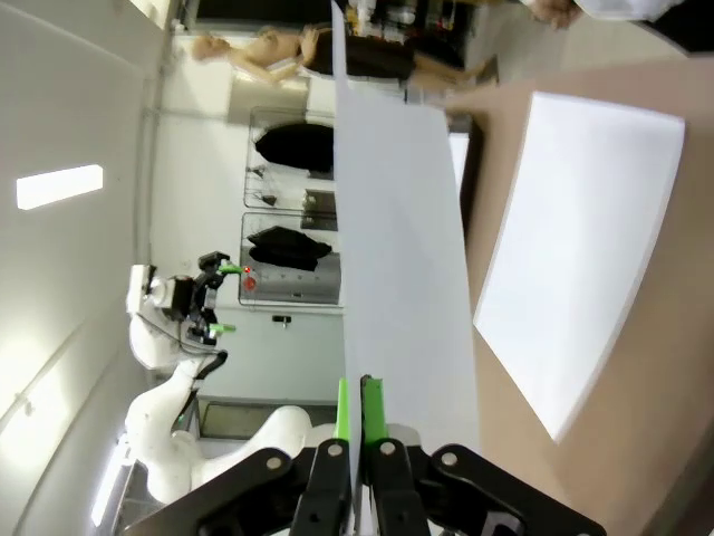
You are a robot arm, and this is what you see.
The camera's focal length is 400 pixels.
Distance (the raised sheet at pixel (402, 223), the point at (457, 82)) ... 2.232 m
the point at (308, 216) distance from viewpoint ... 4.419 m
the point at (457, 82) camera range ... 2.046 m
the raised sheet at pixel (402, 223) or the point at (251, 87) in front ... The raised sheet at pixel (402, 223)
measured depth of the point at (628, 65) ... 0.244 m
